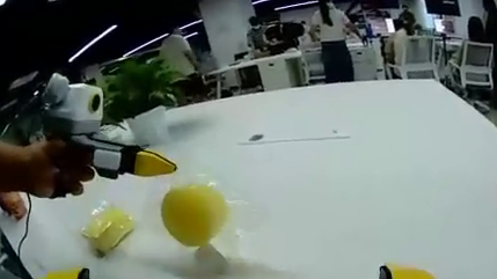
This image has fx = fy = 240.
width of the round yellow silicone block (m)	0.08
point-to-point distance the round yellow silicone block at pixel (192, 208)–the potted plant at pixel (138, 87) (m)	0.66
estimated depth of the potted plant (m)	0.78
